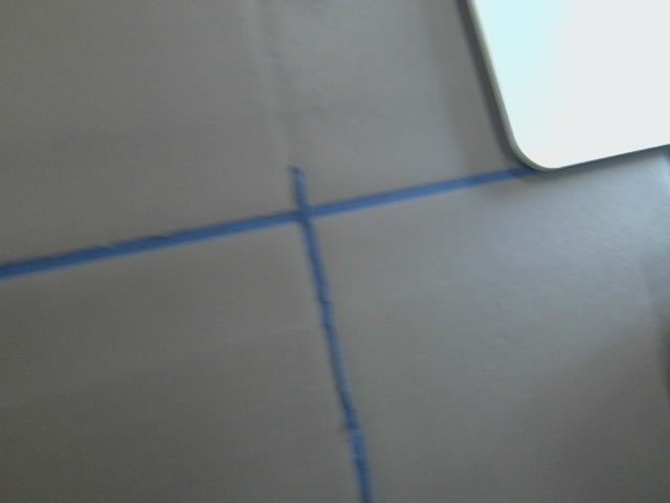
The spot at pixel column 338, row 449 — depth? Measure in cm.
Estimated at 34.6 cm.
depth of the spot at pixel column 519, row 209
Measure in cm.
Its depth is about 42.9 cm.
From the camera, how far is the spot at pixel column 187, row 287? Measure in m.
0.335 m, roughly.
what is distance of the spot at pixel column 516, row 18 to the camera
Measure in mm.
About 467 mm from the camera.
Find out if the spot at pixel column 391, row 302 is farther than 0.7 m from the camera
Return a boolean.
false
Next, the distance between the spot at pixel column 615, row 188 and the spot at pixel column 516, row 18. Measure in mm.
Approximately 189 mm.
